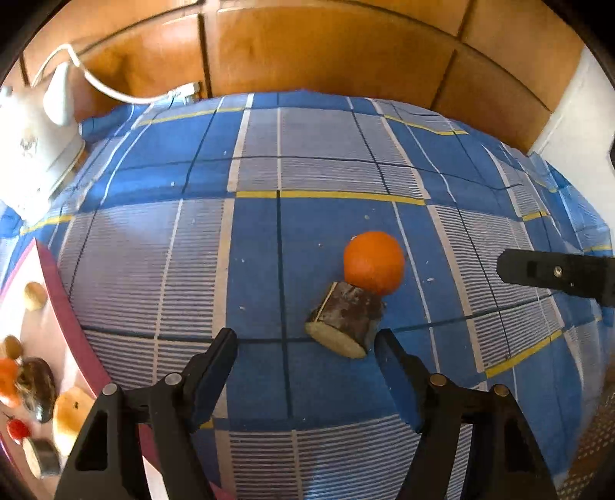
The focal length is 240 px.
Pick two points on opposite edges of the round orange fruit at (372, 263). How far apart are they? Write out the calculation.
Real span ≈ 3.6 cm
Endpoints: (343, 263), (405, 263)
Apparent span = 405 - 343 = 62 px
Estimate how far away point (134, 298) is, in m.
0.123
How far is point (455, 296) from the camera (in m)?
0.150
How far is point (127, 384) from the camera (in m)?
0.098
